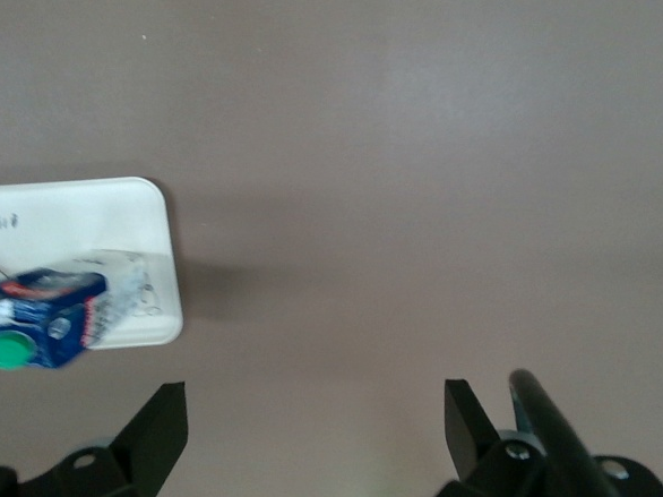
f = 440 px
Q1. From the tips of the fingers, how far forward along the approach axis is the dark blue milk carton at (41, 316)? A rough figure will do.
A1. 19 centimeters

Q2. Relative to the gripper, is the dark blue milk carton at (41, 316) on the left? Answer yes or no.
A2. yes

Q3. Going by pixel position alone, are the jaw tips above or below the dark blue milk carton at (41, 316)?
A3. below

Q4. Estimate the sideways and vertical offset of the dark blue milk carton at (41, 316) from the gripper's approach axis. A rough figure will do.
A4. left by 23 centimeters; down by 3 centimeters

